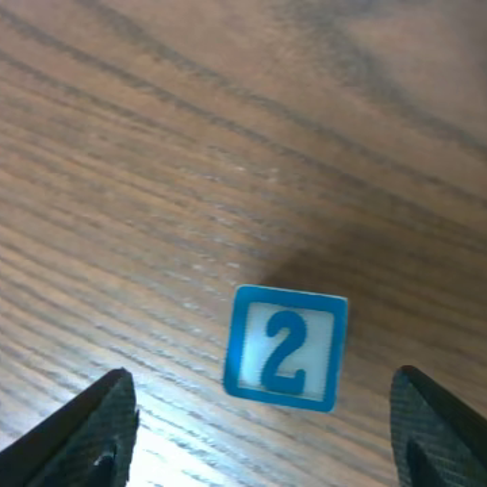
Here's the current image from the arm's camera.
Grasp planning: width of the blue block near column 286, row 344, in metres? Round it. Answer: 0.03
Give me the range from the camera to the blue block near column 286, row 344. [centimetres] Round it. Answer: 11
